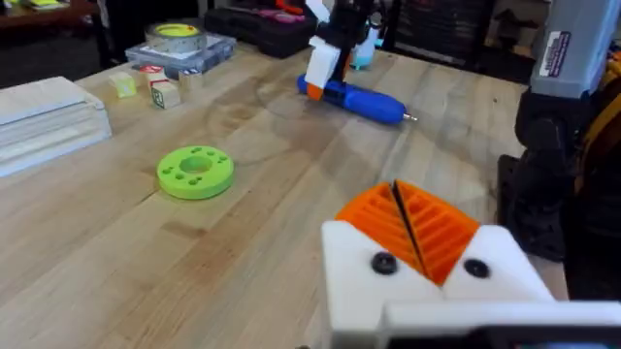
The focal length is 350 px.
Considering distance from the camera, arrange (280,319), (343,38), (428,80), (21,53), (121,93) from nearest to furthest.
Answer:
(280,319), (343,38), (121,93), (428,80), (21,53)

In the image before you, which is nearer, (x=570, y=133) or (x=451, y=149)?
(x=570, y=133)

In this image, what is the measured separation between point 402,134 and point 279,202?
0.885 ft

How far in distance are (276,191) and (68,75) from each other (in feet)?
8.457

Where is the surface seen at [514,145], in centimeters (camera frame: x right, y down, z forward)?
(34.6, -5.4, 59.1)

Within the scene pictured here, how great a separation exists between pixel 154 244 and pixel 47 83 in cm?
31.4

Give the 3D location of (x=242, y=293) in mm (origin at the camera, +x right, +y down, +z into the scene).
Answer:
(-59, 104, 318)

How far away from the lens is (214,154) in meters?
0.447

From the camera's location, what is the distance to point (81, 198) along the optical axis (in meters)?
0.390

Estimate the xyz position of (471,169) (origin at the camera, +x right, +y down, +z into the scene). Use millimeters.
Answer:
(241, -13, 521)

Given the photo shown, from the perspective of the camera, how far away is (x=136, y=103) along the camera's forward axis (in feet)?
1.866

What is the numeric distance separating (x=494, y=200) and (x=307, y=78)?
1.109 feet

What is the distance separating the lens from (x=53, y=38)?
288.2cm

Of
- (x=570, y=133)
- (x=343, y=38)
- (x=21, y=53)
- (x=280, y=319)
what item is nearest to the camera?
(x=280, y=319)

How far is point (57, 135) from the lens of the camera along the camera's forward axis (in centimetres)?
45.2

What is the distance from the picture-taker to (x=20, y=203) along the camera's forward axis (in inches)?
14.77

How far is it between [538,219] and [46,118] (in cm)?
61.1

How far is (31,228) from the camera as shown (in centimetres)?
35.0

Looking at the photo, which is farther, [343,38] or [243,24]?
[243,24]

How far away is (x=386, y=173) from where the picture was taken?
491 millimetres

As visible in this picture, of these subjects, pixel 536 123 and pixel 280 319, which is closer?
pixel 280 319

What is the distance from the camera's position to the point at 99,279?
0.313 m

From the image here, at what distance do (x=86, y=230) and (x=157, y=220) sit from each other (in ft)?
0.219
